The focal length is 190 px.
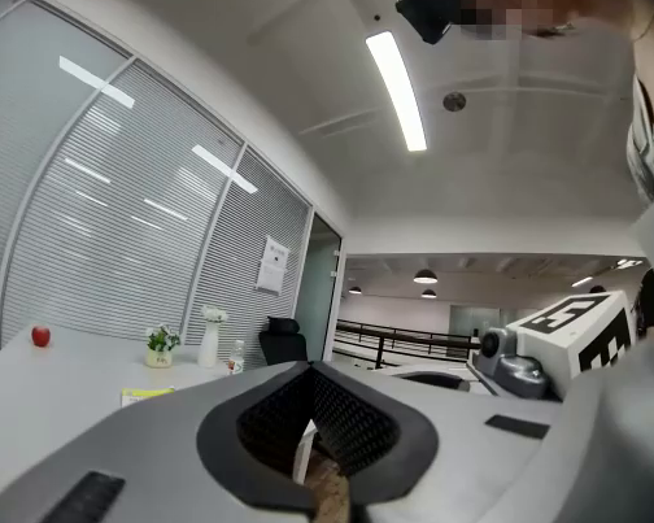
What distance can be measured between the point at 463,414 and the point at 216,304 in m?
1.577

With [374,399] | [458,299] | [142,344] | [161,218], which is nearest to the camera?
[374,399]

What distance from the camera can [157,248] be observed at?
96.5cm

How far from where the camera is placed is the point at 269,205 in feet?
5.995

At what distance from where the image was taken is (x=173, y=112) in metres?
0.940

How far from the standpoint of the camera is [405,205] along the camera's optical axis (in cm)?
302.2

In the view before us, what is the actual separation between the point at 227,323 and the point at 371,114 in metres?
2.839

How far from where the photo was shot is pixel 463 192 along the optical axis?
8.499 ft

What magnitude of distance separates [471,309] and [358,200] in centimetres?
539.7

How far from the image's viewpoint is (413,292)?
558.9 cm

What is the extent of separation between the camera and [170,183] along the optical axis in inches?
39.81

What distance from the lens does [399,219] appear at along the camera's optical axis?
9.870 feet

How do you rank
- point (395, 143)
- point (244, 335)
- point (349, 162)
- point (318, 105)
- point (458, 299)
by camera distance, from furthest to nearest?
point (458, 299)
point (349, 162)
point (395, 143)
point (318, 105)
point (244, 335)

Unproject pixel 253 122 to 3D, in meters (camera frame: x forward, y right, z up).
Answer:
(1.578, -0.685, 1.353)

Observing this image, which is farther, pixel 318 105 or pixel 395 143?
pixel 395 143

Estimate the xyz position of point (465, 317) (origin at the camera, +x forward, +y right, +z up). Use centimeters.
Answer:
(565.3, 455.3, -180.7)

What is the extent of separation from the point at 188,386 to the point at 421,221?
10.399ft

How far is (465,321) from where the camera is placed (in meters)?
5.613

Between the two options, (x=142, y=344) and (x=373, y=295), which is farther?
(x=373, y=295)

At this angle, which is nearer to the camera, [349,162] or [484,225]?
[484,225]

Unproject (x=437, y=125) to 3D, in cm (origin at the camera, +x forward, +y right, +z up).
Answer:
(213.6, 150.3, 180.0)

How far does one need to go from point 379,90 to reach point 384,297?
546.0 centimetres

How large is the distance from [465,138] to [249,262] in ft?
10.484
